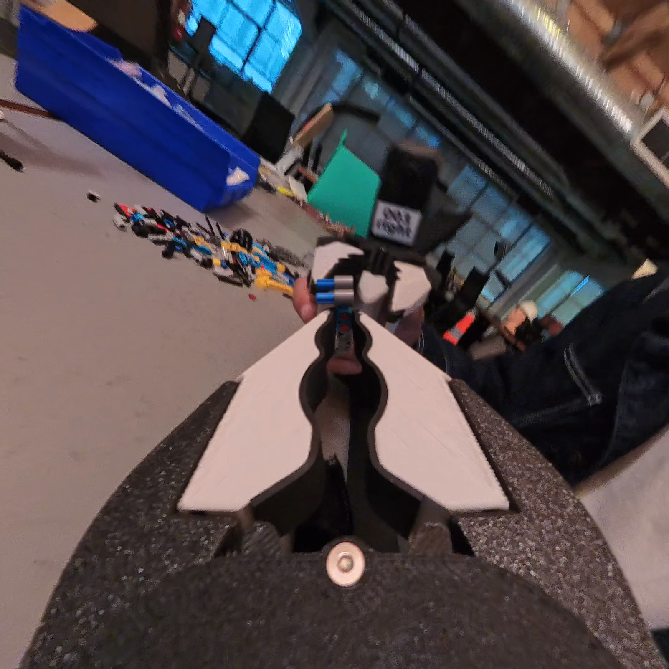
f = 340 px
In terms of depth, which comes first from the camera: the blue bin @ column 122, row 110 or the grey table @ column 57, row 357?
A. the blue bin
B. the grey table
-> B. the grey table
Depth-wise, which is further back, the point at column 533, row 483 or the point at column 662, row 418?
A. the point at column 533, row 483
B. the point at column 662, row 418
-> B. the point at column 662, row 418
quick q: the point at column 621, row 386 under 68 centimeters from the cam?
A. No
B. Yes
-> B. Yes
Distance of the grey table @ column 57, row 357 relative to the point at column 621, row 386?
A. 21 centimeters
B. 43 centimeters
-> B. 43 centimeters
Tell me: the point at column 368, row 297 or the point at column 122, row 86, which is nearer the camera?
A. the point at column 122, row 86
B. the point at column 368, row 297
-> B. the point at column 368, row 297
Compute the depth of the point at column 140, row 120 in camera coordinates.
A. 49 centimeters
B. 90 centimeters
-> A. 49 centimeters
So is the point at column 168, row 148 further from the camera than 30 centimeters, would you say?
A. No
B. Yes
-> B. Yes
